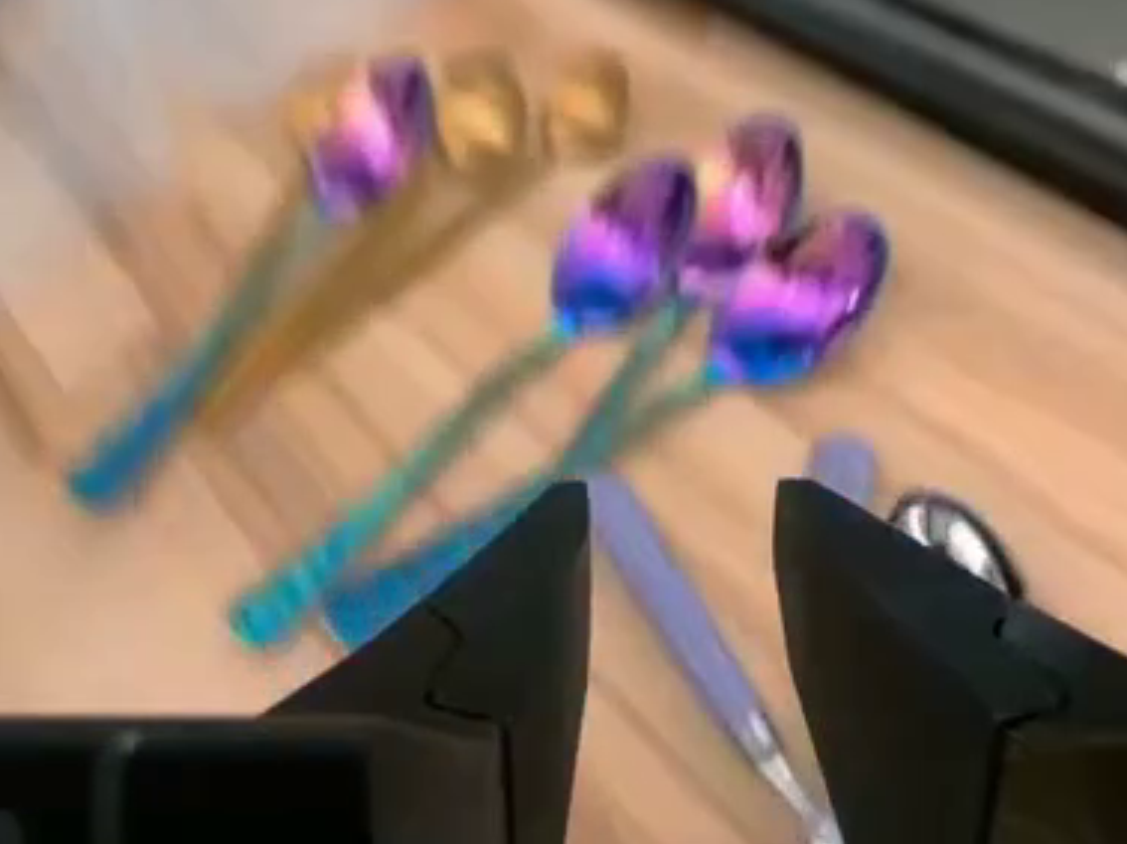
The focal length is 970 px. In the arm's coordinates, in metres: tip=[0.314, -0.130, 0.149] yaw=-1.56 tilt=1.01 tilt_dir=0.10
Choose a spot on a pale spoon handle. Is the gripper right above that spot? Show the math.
Pale spoon handle: at (675, 609)
Where the gripper would land: (737, 812)
Offset right in the image ≈ -0.012 m
Offset up in the image ≈ 0.050 m
Image right, in the arm's axes = (cos(yaw), sin(yaw)) = (cos(-1.56), sin(-1.56)) = (0.011, -1.000)
Image up, in the arm's axes = (-sin(yaw), cos(yaw)) = (1.000, 0.011)
Move = offset right * image right + offset up * image up = -0.012 * (0.011, -1.000) + 0.050 * (1.000, 0.011) = (0.050, 0.013) m
Goal = tip + move = (0.314, -0.130) + (0.050, 0.013) = (0.364, -0.117) m
Length of the move = sqrt(0.050^2 + 0.013^2) = 0.052 m
Lined up (within 0.02 m)? 0.052 >= 0.02, so no
